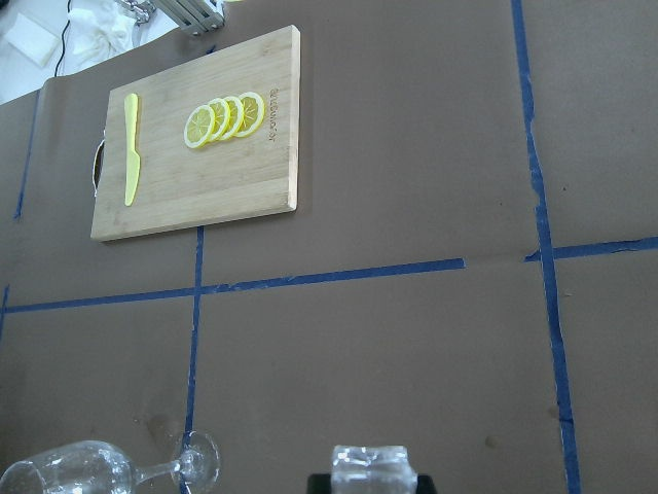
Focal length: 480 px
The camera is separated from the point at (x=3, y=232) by 81 centimeters.
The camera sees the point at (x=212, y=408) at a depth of 54 centimeters.
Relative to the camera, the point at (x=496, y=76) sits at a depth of 48 centimeters.
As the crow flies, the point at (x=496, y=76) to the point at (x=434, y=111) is 7 centimeters.
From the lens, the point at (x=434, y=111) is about 50 centimeters away.
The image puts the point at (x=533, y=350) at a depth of 41 centimeters.
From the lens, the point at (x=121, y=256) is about 66 centimeters away.
